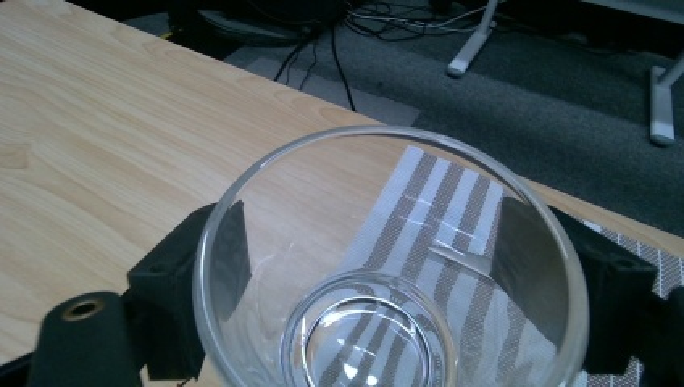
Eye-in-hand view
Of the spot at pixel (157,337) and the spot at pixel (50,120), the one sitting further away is the spot at pixel (50,120).
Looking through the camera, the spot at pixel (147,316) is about 65mm away.
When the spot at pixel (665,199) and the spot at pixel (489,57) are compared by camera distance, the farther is the spot at pixel (489,57).
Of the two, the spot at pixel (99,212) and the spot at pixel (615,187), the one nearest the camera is the spot at pixel (99,212).
